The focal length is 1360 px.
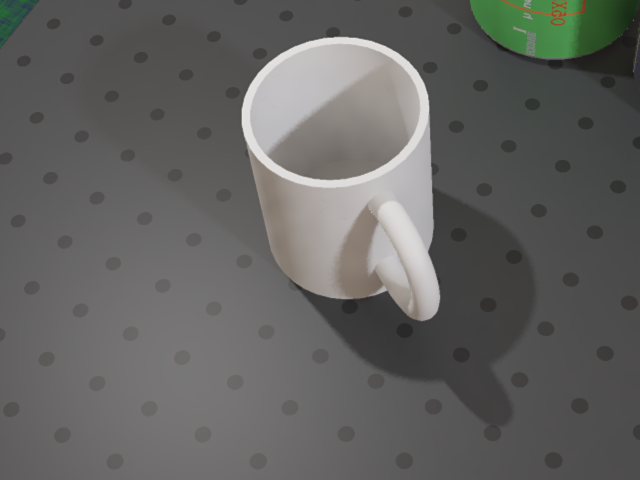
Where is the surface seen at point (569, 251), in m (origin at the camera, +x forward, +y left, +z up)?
(0.536, -0.098, -0.005)

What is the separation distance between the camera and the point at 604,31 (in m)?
0.573

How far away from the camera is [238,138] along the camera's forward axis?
1.902 ft

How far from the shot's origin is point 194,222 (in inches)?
22.01

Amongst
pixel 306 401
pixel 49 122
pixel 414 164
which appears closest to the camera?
pixel 414 164

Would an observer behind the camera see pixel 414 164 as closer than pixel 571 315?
Yes

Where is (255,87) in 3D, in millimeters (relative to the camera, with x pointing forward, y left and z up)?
(494, 23, 55)

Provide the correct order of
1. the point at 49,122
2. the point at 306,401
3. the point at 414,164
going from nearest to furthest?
the point at 414,164 → the point at 306,401 → the point at 49,122

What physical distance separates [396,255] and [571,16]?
0.423ft

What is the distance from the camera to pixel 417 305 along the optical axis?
0.479 meters

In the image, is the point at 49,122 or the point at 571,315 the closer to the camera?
the point at 571,315

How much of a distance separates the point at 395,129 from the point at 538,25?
0.271ft

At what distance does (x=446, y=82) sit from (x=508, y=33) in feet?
0.109

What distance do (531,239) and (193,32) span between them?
0.184 m

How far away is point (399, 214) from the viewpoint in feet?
1.541

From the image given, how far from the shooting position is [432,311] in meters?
0.482

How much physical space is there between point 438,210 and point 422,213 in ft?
0.128

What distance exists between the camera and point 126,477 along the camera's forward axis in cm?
50.2

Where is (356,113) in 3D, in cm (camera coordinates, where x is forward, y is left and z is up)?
(53.6, -1.4, 5.0)

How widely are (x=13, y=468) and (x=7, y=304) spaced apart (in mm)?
71

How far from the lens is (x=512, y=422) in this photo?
50.0cm

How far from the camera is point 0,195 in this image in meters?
0.575

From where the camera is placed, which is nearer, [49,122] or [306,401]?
[306,401]
